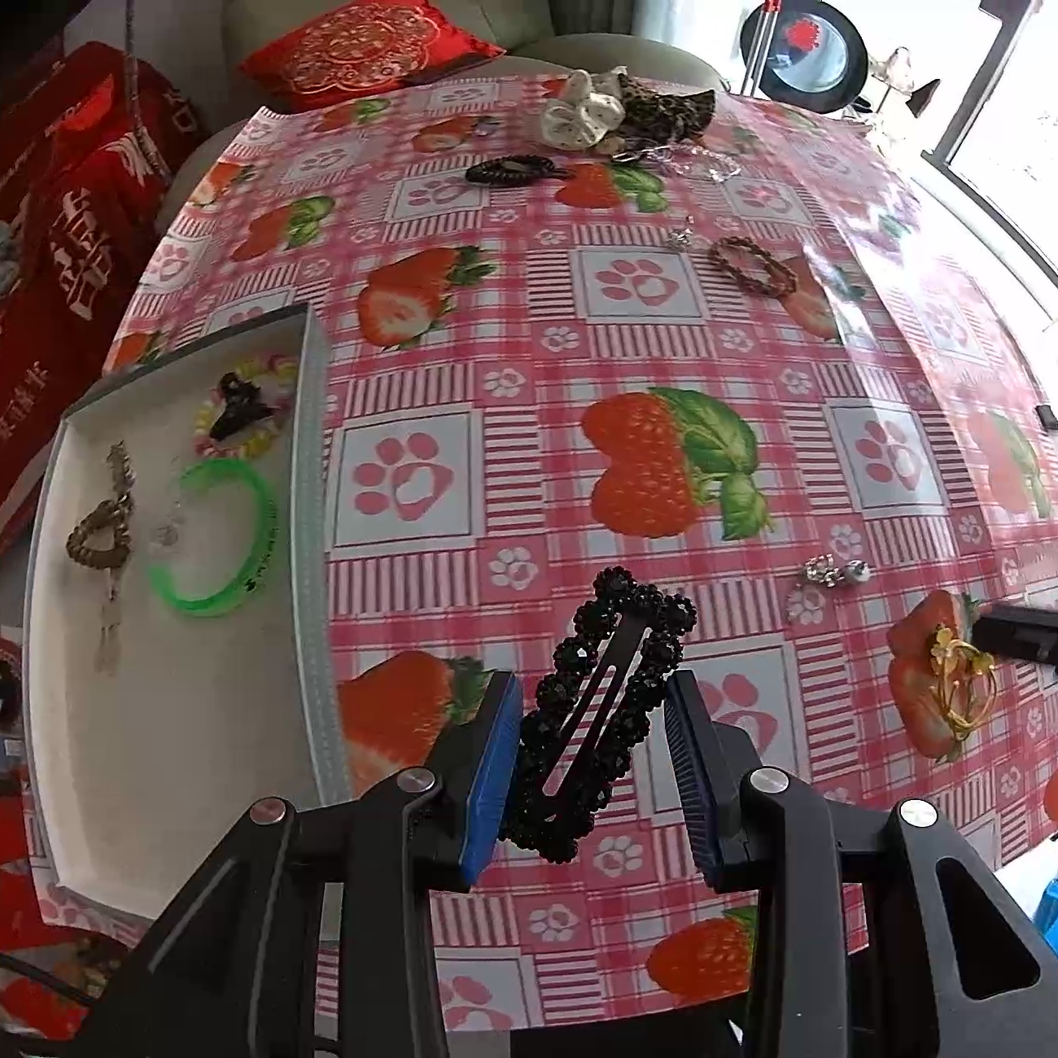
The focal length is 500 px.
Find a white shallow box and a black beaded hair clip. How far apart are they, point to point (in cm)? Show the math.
White shallow box: at (215, 714), depth ≈ 17.0 cm
Black beaded hair clip: at (549, 824), depth ≈ 11.4 cm
Offset in the image plane ≈ 15.8 cm
Depth offset = 17.0 − 11.4 = 5.6 cm
Distance = √(offset in the image plane² + depth offset²) = √(15.8² + 5.6²) = 16.8 cm
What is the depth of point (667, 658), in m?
0.12
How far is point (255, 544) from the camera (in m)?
0.19
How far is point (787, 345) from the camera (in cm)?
26.1
